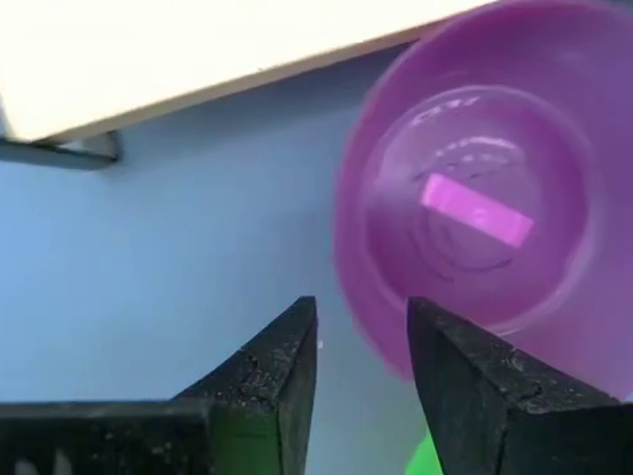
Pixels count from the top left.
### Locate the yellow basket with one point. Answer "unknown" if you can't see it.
unknown

### Let me know the depth of the purple bowl @ (532, 198). Answer in mm. Answer "unknown" if you can't see it.
Its depth is about 154 mm.

